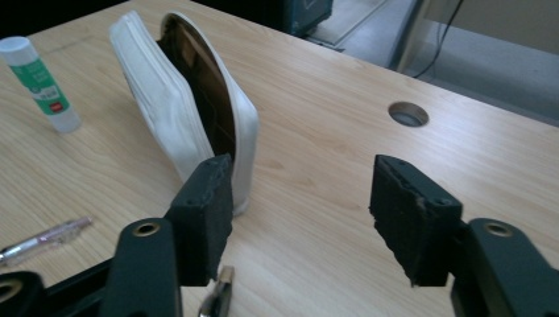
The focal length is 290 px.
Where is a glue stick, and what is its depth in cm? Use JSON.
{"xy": [17, 52], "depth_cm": 24.4}
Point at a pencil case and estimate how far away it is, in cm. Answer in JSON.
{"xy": [189, 90], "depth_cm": 19.0}
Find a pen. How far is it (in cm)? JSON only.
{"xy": [61, 234], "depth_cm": 22.9}
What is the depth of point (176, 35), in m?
0.27
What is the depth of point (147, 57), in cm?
21.4
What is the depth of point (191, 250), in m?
0.07
